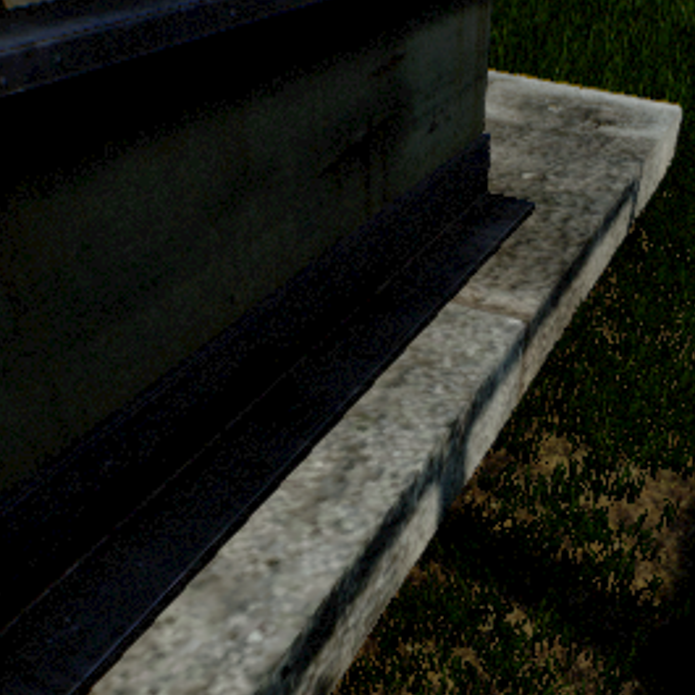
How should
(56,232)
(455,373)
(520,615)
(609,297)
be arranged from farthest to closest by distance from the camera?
(609,297) → (455,373) → (520,615) → (56,232)

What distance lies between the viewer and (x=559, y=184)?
5.94 metres

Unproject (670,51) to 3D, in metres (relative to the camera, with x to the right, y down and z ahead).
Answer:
(4.09, -3.63, 10.79)

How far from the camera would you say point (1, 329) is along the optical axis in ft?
8.10

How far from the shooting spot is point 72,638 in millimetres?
2532

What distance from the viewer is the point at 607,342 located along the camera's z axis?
5.16m

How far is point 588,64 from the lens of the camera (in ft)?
35.0

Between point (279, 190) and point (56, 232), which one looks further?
point (279, 190)

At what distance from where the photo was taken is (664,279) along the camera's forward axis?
5.96 meters

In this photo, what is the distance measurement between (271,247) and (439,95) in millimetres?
1701

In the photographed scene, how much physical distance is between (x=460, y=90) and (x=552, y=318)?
136 centimetres

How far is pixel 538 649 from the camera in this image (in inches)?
128

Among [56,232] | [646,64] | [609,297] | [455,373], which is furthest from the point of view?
[646,64]

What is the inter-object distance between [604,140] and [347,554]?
5019 mm

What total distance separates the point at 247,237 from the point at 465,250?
1.81 m

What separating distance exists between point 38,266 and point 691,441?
10.5 ft

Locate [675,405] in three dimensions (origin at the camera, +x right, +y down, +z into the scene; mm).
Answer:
(1880, 324, 4582)

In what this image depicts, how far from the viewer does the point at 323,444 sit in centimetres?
340

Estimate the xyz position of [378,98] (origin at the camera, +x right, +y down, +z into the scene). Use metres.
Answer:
(0.19, -1.09, 4.14)

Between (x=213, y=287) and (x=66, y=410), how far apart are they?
77 cm

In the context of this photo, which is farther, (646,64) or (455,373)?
(646,64)

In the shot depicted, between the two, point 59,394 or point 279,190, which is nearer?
point 59,394

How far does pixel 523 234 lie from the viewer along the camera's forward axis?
520 cm
